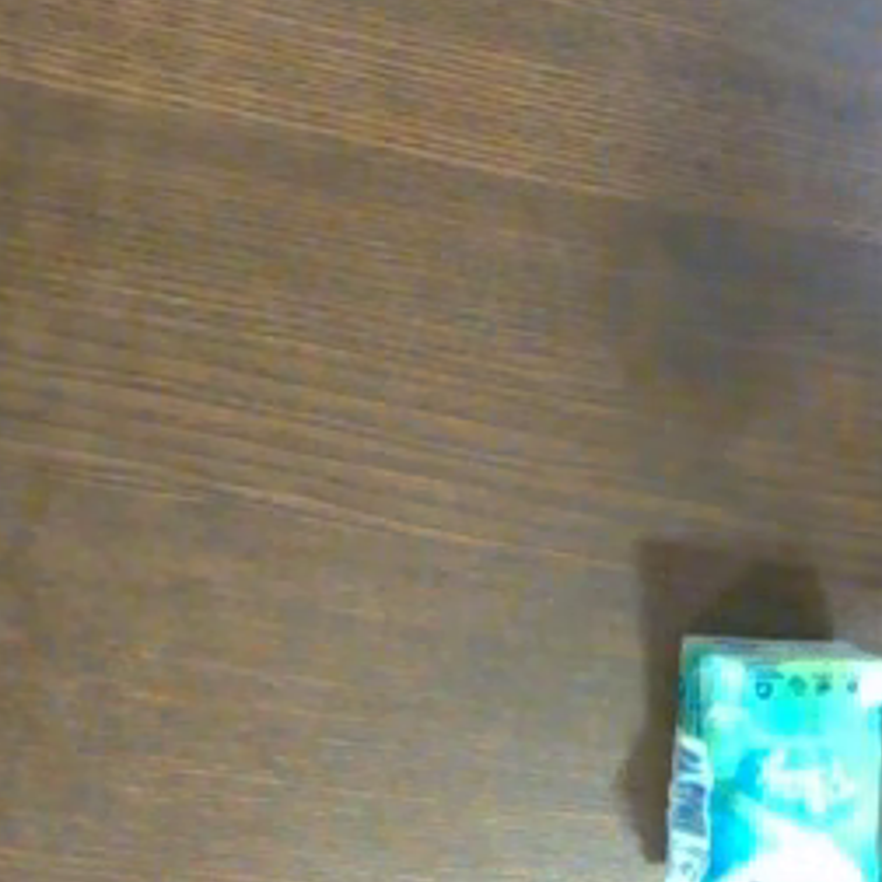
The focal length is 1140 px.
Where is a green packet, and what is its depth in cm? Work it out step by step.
Pixel: (778, 743)
Edge pixels: (674, 779), (877, 791)
Size in the image = √((877 − 674)² + (791 − 779)²) = 203 px
True size ≈ 5.2 cm
Depth = focal length × true size ÷ size in the image = 1140 × 5.2 ÷ 203 = 29.2 cm
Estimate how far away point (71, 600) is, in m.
0.314
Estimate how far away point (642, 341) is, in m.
0.328
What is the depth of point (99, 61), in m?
0.313
